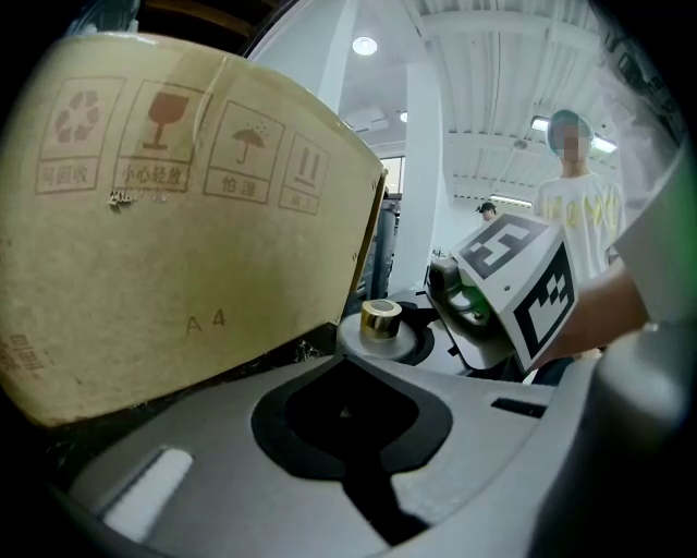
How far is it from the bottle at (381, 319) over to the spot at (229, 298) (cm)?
13.2 centimetres

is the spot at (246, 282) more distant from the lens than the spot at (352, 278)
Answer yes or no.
no

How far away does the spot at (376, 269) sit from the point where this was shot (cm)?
137.3 centimetres

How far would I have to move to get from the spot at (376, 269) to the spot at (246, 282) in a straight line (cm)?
127.9 centimetres

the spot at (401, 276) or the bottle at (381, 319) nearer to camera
the bottle at (381, 319)

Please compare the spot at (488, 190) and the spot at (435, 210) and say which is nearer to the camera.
the spot at (435, 210)

